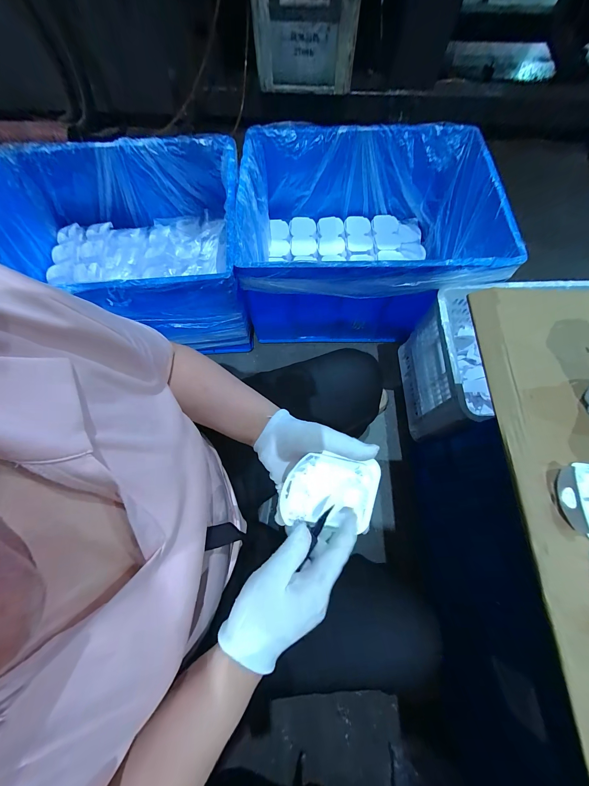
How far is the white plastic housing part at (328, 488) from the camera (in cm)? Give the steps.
Edge pixels: (282, 485), (375, 499)
True span ≈ 10.0 cm
Apparent span = sqrt((375 - 282)^2 + (499 - 485)^2) = 94 px
Focal length ≈ 280 px
Depth = focal length * true span / apparent span = 280 * 10.0 / 94 = 29.8 cm
